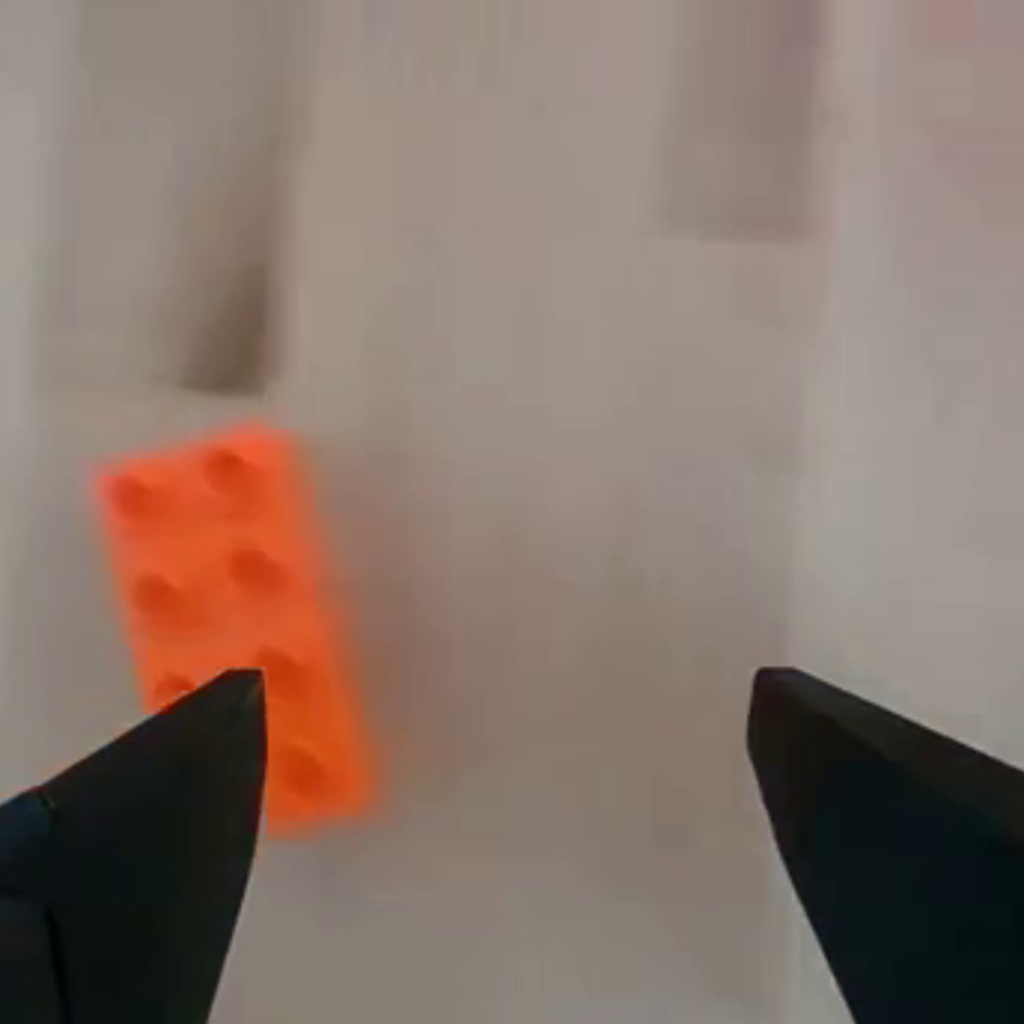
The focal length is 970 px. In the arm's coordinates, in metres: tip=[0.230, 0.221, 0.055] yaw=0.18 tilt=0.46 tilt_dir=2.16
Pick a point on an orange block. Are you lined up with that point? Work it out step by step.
Orange block: at (203, 507)
Going straight down, the gripper lands at: (542, 668)
Offset right in the image ≈ -0.053 m
Offset up in the image ≈ 0.027 m
Image right, in the arm's axes = (cos(yaw), sin(yaw)) = (cos(0.18), sin(0.18)) = (0.984, 0.179)
Image up, in the arm's axes = (-sin(yaw), cos(yaw)) = (-0.179, 0.984)
Move = offset right × image right + offset up × image up = -0.053 × (0.984, 0.179) + 0.027 × (-0.179, 0.984) = (-0.057, 0.017) m
New position = tip + move = (0.230, 0.221) + (-0.057, 0.017) = (0.173, 0.238) m
Length of the move = √((-0.057)² + 0.017²) = 0.059 m
Lined up (within 0.02 m)? 0.059 ≥ 0.02, so no
